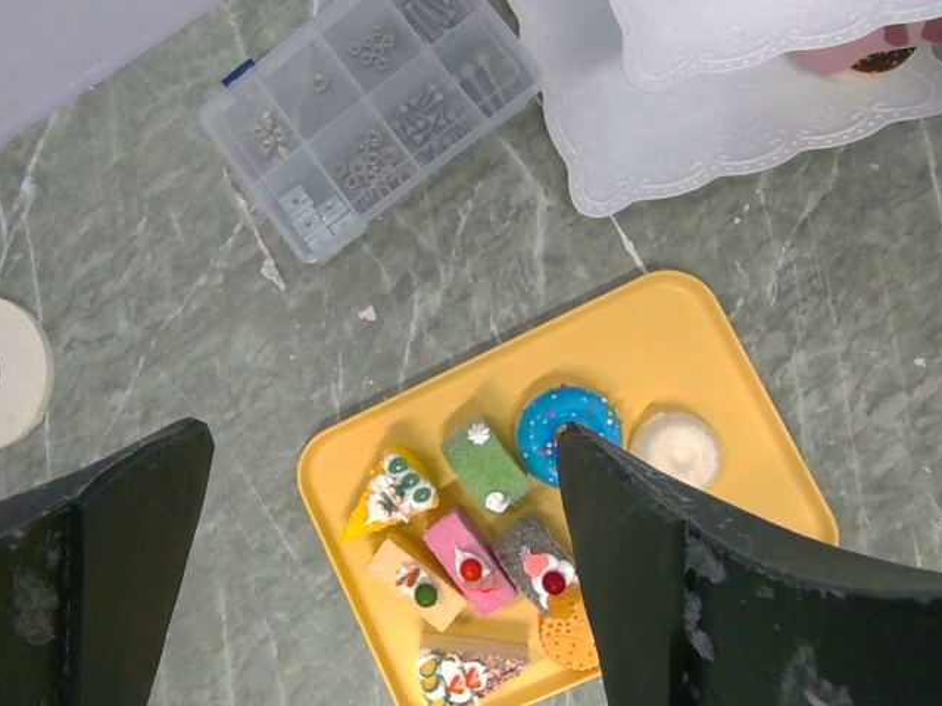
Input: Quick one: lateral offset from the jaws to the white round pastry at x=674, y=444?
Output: Roughly 0.173 meters right.
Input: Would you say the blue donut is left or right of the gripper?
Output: Right, I think.
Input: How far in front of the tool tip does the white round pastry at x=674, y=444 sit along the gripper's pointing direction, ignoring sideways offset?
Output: 0.129 meters along the approach axis.
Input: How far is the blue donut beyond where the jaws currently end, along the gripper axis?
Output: 0.153 meters forward.
